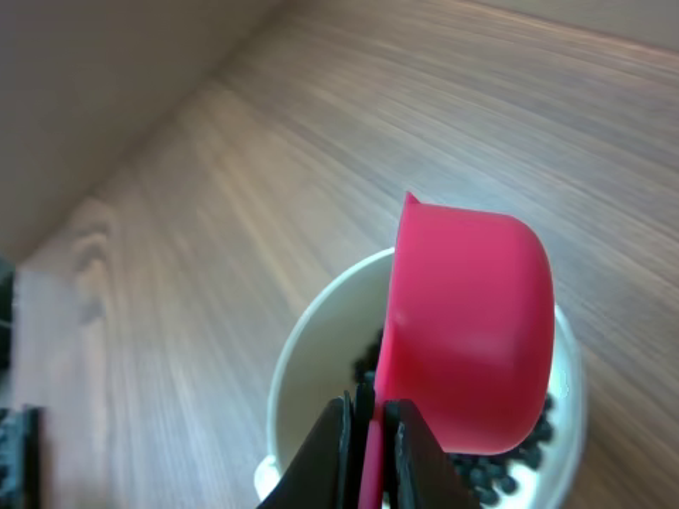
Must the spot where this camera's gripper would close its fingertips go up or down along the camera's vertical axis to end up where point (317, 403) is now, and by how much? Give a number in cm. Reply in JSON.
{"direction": "down", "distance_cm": 5.8}

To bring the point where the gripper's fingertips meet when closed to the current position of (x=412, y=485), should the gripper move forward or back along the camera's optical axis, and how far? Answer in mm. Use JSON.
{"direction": "back", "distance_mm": 33}

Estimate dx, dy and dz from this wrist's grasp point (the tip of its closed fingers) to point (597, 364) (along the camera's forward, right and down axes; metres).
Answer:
(0.180, 0.155, 0.034)

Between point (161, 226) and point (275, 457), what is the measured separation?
1.594 ft

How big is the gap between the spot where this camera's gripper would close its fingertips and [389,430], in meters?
0.009

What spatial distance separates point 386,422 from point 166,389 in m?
0.456

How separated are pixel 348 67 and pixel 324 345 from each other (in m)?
0.430

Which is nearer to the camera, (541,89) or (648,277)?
(648,277)

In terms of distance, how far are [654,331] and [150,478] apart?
1.439ft

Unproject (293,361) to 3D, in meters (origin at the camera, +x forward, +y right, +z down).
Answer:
(0.282, -0.027, 0.065)

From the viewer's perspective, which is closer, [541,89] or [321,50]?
[541,89]

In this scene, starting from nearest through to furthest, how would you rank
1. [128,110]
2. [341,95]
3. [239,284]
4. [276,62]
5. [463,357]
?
[463,357]
[239,284]
[341,95]
[276,62]
[128,110]

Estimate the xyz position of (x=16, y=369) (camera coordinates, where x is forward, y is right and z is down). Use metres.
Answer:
(0.697, -0.468, 0.168)

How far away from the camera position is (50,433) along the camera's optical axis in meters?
0.569

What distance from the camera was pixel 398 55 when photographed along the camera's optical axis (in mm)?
552

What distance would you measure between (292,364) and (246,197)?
0.340 meters

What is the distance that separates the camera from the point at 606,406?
0.262 m

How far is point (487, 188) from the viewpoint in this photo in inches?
15.18

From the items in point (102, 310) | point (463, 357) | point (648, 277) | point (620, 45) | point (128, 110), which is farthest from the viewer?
point (128, 110)

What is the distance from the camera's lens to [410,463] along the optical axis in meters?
0.066

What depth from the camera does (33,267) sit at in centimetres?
84.7

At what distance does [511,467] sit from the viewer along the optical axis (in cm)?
24.0

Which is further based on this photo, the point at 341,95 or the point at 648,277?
the point at 341,95

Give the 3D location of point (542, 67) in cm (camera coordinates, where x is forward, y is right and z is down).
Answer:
(41.7, 19.2, -17.7)

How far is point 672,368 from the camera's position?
0.251m

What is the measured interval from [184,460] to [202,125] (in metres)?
0.516

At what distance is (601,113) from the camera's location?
0.357 metres
